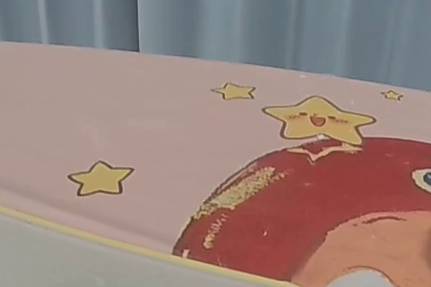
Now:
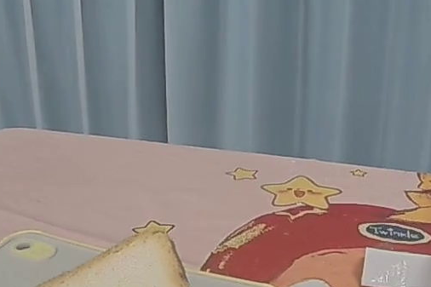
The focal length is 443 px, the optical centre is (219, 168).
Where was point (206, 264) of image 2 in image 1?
[183, 240]
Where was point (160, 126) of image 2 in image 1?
[130, 34]
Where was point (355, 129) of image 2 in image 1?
[359, 46]
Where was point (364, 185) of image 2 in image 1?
[402, 112]
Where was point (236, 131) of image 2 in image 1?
[220, 41]
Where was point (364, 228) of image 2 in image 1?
[422, 178]
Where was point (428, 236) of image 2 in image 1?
out of view
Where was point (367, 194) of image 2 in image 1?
[410, 125]
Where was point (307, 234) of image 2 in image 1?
[339, 186]
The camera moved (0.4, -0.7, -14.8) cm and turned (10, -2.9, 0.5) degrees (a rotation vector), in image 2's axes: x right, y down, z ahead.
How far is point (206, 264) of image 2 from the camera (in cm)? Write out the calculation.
In image 1: (183, 240)
Lens distortion: small
Without the rotation = (183, 240) rotated by (-10, 2.9, -0.5) degrees = (205, 322)
Parallax in y = 322 - 264 = 58 px
Pixels from centre = 322 - 168 = 154 px
Depth = (focal length · move down - pixels from centre · move ahead) / parallax = (443 · (-0.7) - 154 · (-14.8)) / 58 = (-310.1 - (-2279.2)) / 58 = 1969.1 / 58 = 33.9 cm
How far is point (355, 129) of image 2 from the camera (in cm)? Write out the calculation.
In image 1: (359, 46)
Lens distortion: too large to triangulate
Depth by eye ≈ 100.6 cm
